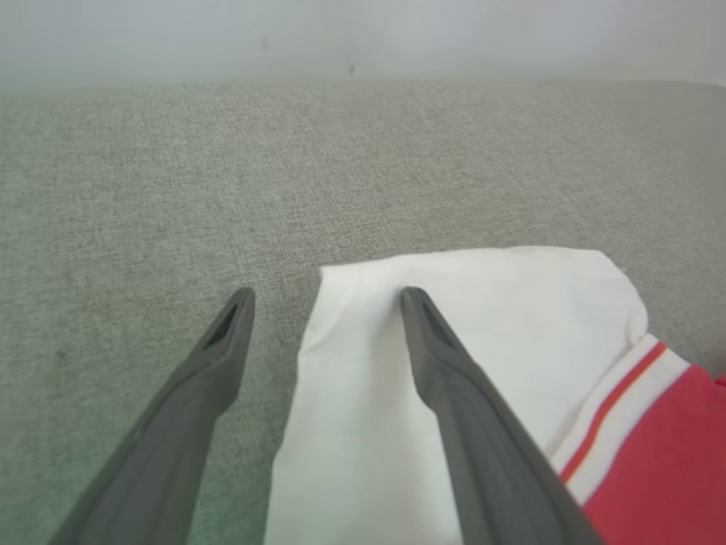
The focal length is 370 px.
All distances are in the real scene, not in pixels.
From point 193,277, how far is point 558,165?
19.6 centimetres

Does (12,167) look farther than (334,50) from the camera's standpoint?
No

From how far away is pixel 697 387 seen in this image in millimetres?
132

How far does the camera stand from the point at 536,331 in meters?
0.13

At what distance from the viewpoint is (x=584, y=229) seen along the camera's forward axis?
0.18 m

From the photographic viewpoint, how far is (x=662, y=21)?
1.510ft

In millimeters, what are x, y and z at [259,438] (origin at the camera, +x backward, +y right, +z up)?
(-94, -27, -43)

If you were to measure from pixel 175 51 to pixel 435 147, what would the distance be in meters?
0.21

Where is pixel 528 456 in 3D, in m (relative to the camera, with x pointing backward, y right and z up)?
(-0.061, 0.025, -0.029)

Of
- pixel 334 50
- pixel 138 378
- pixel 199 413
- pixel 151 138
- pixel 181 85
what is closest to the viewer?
pixel 199 413

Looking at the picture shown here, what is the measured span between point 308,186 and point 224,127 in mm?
47

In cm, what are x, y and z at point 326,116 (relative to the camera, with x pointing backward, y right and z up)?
(-17.5, -1.8, 7.5)

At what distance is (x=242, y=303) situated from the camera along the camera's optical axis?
0.09m

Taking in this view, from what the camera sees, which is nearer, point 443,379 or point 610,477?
point 443,379

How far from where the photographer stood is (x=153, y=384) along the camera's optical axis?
0.09 meters

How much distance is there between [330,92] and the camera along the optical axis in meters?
0.19

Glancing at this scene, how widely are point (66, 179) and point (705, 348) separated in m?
0.26

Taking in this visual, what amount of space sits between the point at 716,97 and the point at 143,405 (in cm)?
56.1

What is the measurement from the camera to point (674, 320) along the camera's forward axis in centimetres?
17.3

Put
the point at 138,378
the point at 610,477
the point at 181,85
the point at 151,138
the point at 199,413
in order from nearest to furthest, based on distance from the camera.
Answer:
1. the point at 199,413
2. the point at 138,378
3. the point at 610,477
4. the point at 151,138
5. the point at 181,85

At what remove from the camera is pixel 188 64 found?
0.27 metres

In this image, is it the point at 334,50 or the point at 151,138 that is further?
the point at 334,50

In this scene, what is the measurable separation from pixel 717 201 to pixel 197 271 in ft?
1.03
